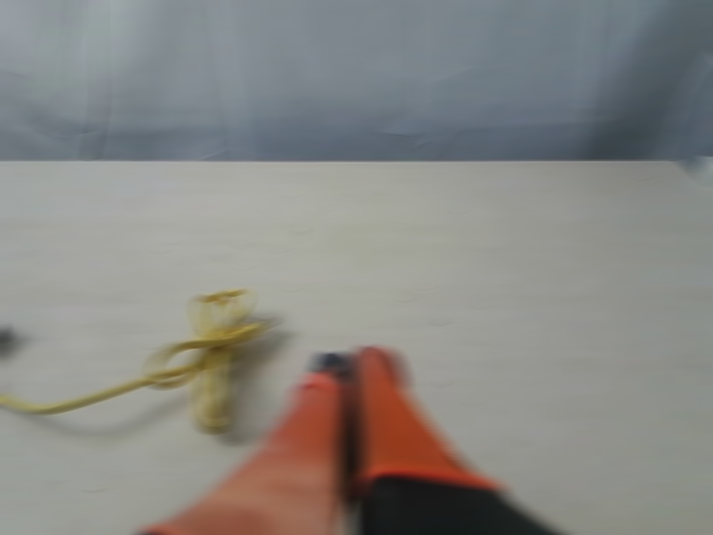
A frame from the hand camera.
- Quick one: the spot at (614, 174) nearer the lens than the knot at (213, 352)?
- no
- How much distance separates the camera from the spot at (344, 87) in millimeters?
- around 721 mm
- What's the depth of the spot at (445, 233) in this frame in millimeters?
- around 536 mm
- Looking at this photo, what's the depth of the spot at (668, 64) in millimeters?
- around 681 mm
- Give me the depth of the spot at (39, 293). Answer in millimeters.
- around 464 mm
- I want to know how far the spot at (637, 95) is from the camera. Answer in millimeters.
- around 704 mm
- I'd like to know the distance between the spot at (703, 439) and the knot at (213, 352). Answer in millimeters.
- around 307 mm
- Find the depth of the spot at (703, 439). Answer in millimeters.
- around 328 mm
